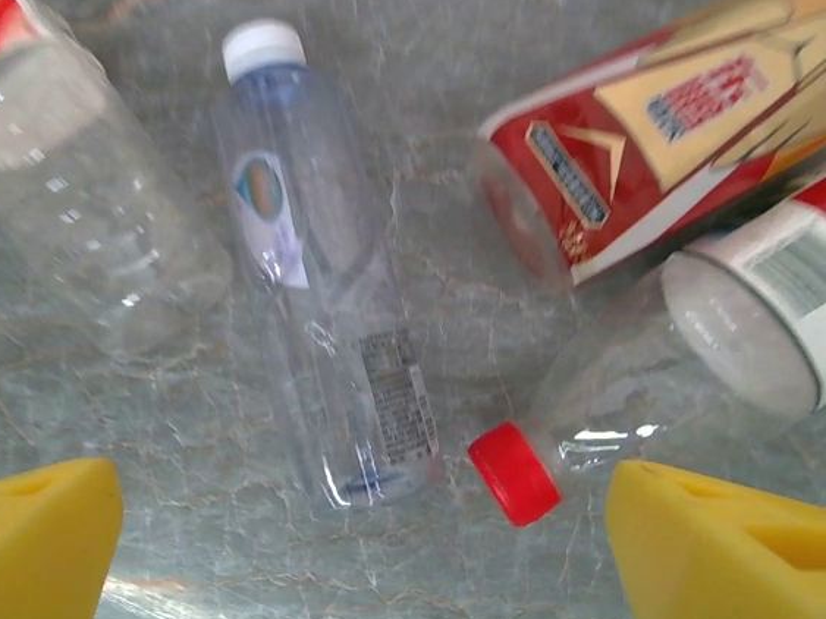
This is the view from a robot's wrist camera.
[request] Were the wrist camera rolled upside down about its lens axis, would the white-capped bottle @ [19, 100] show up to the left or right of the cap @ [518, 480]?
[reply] right
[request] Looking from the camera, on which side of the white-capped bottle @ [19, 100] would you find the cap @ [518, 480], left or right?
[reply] right
